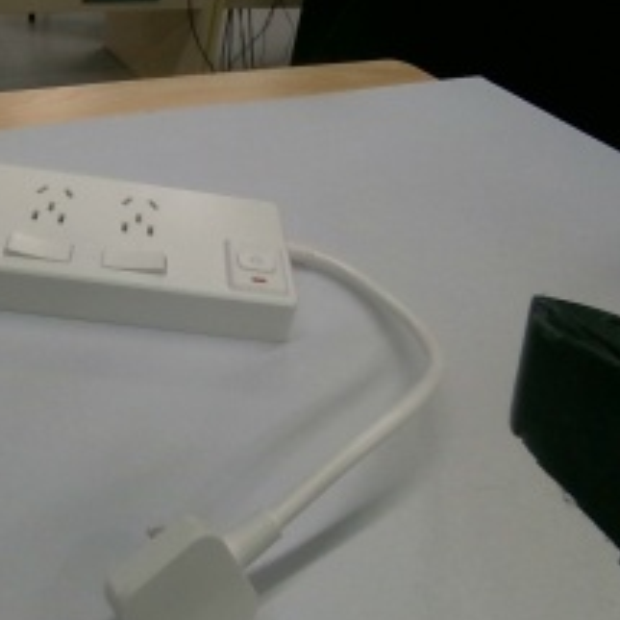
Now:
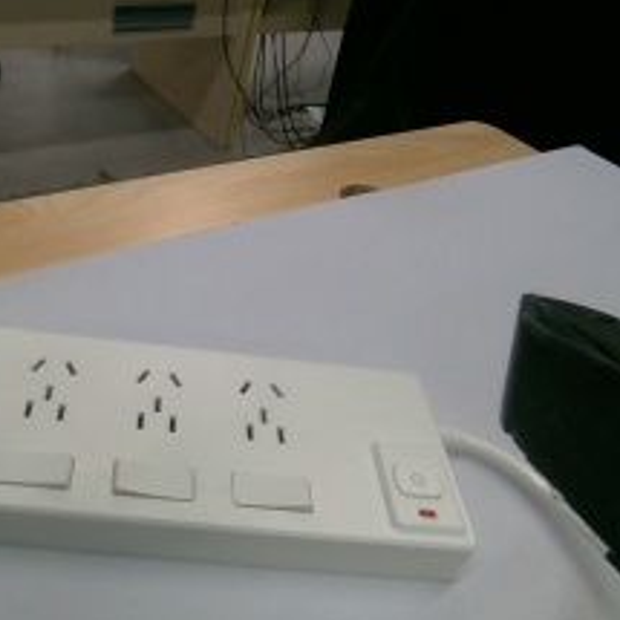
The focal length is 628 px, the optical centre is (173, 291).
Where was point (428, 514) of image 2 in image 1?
[259, 281]
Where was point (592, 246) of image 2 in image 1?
[468, 145]
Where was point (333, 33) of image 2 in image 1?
[293, 9]
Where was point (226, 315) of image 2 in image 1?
[129, 172]
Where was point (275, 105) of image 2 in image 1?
hidden
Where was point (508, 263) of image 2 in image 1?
[388, 152]
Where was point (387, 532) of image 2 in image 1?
[224, 289]
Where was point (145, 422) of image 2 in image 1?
[39, 216]
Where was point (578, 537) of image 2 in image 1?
[396, 323]
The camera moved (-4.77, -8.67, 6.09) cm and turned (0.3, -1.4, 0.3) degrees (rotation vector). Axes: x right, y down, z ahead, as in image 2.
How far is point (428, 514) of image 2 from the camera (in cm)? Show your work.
In image 1: (259, 281)
Lens distortion: small
With the camera's turn undone = (259, 281) rotated by (-0.3, 1.4, -0.3) degrees = (275, 284)
Parallax in y = 284 - 514 = -230 px
Pixels from centre = 284 - 291 = -7 px
Depth = (focal length · move down - pixels from centre · move ahead) / parallax = (628 · (-8.67) - (-7) · 6.09) / (-230) = (-5444.76 - (-42.63)) / (-230) = -5402.13 / (-230) = 23.5 cm
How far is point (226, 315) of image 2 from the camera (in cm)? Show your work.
In image 1: (129, 172)
Lens distortion: small
With the camera's turn undone = (129, 172) rotated by (-0.3, 1.4, -0.3) degrees = (144, 176)
Parallax in y = 176 - 315 = -139 px
Pixels from centre = 176 - 291 = -115 px
Depth = (focal length · move down - pixels from centre · move ahead) / parallax = (628 · (-8.67) - (-115) · 6.09) / (-139) = (-5444.76 - (-700.35)) / (-139) = -4744.41 / (-139) = 34.1 cm
